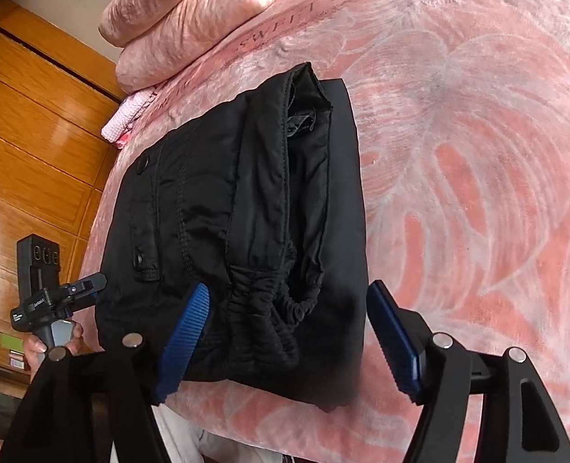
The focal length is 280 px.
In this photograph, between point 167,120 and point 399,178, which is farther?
point 167,120

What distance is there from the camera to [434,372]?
2.63 inches

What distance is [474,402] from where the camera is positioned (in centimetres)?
9.5

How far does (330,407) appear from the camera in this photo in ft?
0.466

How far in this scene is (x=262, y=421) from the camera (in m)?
0.169

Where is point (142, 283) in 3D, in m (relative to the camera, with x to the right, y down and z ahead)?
(-0.113, 0.042, 0.201)

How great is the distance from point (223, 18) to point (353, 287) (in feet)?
2.145

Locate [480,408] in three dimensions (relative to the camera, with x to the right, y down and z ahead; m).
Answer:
(0.094, 0.088, 0.091)

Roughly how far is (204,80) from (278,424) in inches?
22.59

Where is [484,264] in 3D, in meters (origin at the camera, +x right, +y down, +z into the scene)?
(0.106, 0.019, 0.121)

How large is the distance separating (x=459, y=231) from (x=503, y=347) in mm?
70

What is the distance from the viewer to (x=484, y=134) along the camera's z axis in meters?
0.139

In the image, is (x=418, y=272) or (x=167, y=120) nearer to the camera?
(x=418, y=272)

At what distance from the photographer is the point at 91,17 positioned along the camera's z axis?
53.96 inches

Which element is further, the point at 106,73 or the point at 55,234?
the point at 106,73

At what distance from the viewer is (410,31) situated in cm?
20.3

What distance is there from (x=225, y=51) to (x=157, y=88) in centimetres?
40.9

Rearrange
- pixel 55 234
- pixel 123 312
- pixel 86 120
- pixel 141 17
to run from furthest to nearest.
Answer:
1. pixel 86 120
2. pixel 55 234
3. pixel 141 17
4. pixel 123 312

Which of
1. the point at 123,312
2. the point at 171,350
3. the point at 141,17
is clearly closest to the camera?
the point at 171,350

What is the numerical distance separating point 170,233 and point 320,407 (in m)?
0.149

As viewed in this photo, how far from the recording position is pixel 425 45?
7.39 inches

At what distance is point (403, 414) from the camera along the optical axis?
4.54 inches

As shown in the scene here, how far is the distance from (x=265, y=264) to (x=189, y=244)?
2.42 inches
